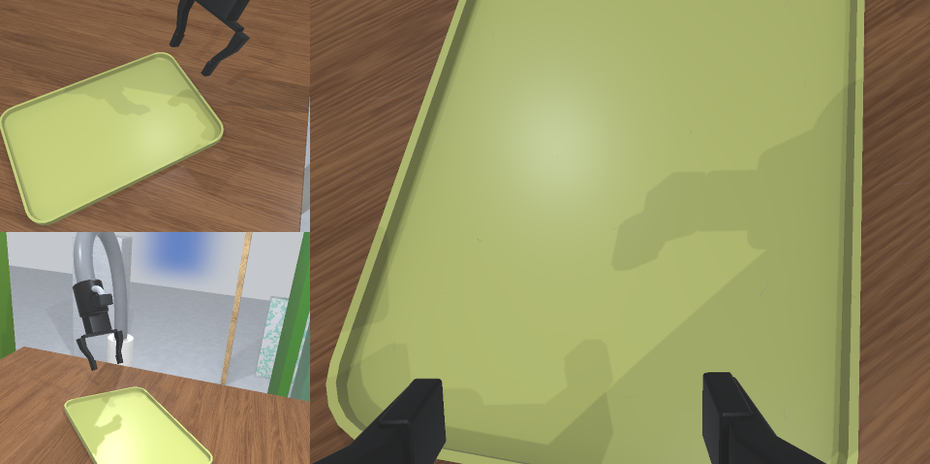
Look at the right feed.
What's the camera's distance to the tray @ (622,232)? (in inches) 9.8 inches from the camera.
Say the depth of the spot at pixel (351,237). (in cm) Approximately 24.9 centimetres.
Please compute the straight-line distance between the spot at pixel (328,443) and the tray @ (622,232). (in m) The distance is about 0.147 metres.
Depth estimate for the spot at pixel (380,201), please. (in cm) Roughly 25.5 centimetres.
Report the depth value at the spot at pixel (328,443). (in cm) Approximately 21.8 centimetres.
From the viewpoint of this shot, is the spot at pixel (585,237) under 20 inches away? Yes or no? yes
